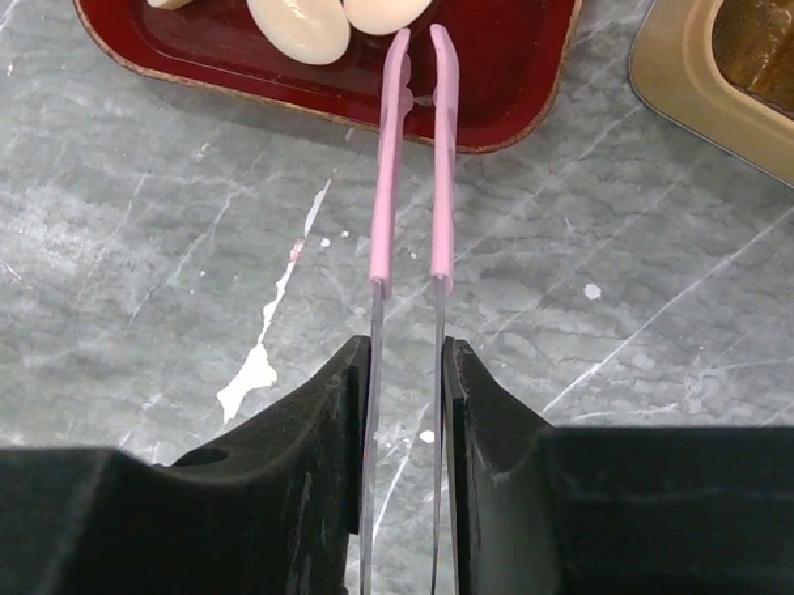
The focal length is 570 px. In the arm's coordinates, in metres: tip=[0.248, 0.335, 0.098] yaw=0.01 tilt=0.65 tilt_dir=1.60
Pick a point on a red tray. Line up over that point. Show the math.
Red tray: at (508, 13)
Where the gripper would land: (423, 278)
Gap right in the picture ≈ 0.032 m
Gap up in the picture ≈ 0.101 m
Picture right, in the arm's axes = (cos(yaw), sin(yaw)) = (cos(0.01), sin(0.01)) = (1.000, 0.010)
Picture up, in the arm's axes = (-sin(yaw), cos(yaw)) = (-0.010, 1.000)
Move = gap right × picture right + gap up × picture up = 0.032 × (1.000, 0.010) + 0.101 × (-0.010, 1.000) = (0.031, 0.101) m
Target = tip + move = (0.248, 0.335) + (0.031, 0.101) = (0.279, 0.436) m
Length of the move = √(0.031² + 0.101²) = 0.106 m
Lined up to begin with (within 0.02 m)? 0.106 ≥ 0.02, so no
